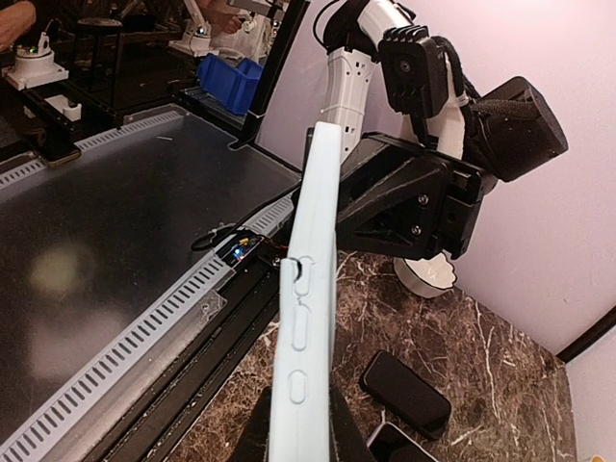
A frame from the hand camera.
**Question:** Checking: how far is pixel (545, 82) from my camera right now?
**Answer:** I'd say 17.8 inches.

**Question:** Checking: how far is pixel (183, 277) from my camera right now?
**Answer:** I'd say 16.5 inches.

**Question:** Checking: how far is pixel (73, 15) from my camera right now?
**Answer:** I'd say 81.3 inches.

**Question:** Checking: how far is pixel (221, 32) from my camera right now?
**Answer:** I'd say 41.8 inches.

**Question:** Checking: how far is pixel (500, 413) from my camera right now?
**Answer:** I'd say 17.2 inches.

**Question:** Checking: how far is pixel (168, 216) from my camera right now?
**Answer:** I'd say 19.3 inches.

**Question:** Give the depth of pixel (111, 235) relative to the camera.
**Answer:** 16.5 inches, roughly.

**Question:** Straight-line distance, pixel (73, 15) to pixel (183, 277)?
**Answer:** The distance is about 127.1 inches.

